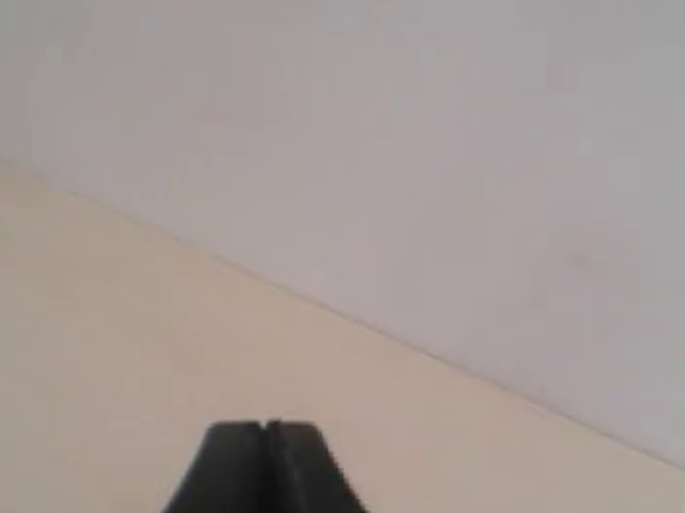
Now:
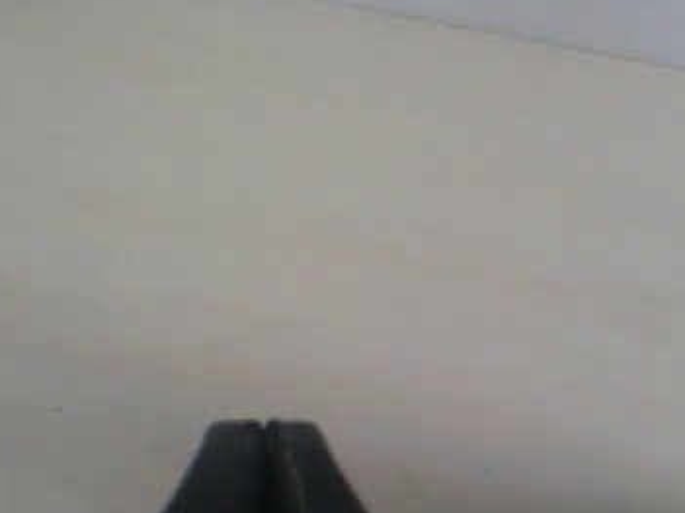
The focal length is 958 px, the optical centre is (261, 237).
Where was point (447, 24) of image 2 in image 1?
[446, 362]
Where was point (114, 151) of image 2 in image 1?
[137, 438]
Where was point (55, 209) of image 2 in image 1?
[78, 488]
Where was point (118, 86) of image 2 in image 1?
[155, 373]
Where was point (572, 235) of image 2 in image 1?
out of view
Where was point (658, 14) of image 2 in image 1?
[627, 402]
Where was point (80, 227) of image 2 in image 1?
[94, 510]
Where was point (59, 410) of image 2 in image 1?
out of view
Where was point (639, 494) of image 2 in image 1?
out of view
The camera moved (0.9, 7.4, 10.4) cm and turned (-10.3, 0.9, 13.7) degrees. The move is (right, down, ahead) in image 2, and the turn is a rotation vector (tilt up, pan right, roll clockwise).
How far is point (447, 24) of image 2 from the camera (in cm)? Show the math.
Match in image 1: (446, 362)
Lens distortion: small
Corrected for the turn = (446, 362) rotated by (10.3, -0.9, -13.7) degrees = (434, 145)
Disparity in y = 145 − 24 = 121 px
Pixels from centre = 145 − 237 = -92 px
Depth = (focal length × move down − pixels from centre × move ahead) / disparity = (958 × 7.4 − (-92) × 10.4) / 121 = (7089.2 − (-956.8)) / 121 = 8046 / 121 = 66.5 cm
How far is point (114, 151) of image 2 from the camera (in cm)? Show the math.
Match in image 1: (137, 438)
Lens distortion: small
Corrected for the turn = (137, 438) rotated by (10.3, -0.9, -13.7) degrees = (155, 289)
Disparity in y = 289 − 151 = 138 px
Pixels from centre = 289 − 237 = 52 px
Depth = (focal length × move down − pixels from centre × move ahead) / disparity = (958 × 7.4 − 52 × 10.4) / 138 = (7089.2 − 540.8) / 138 = 6548.4 / 138 = 47.5 cm
